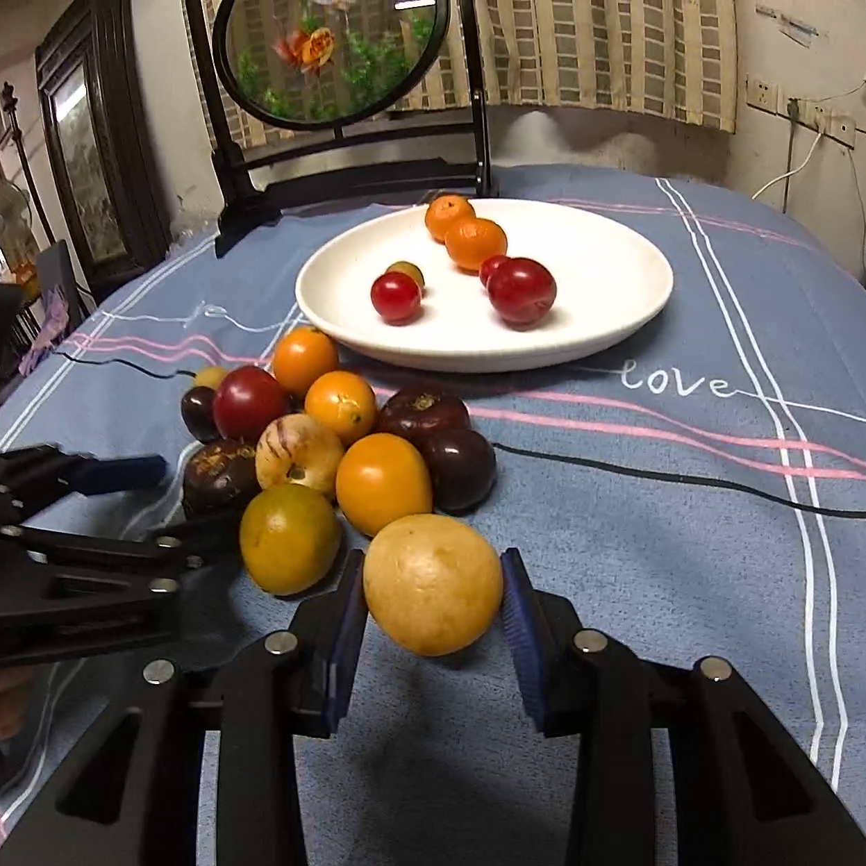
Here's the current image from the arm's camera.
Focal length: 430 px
To push the white plate at [614, 280] off the farther of the photo's left and right edges, which side of it do I poke, left or right? -> Right
Reading the picture as a north-up map, is the tomato at [394, 293] further north than the orange fruit at [382, 480]? -> Yes
